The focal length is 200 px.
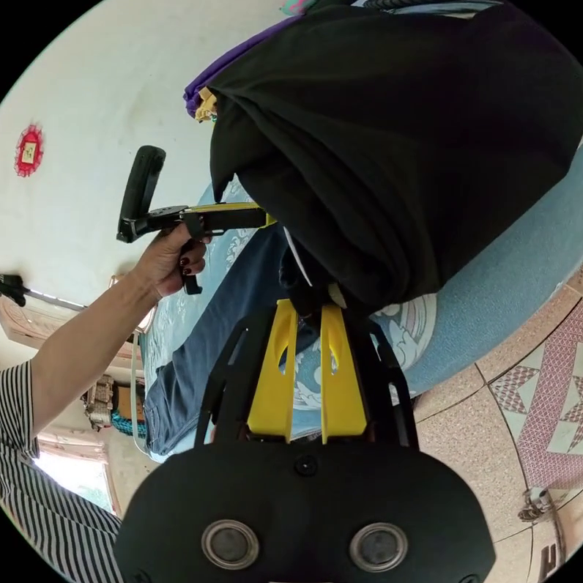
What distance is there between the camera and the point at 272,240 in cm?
31.9

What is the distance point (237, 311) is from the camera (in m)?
0.35

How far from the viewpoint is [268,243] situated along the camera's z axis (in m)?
0.33

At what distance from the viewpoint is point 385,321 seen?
172 mm

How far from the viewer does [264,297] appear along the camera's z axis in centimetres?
29.9

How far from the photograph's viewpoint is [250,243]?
36.9cm

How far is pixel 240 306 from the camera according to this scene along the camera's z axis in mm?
339
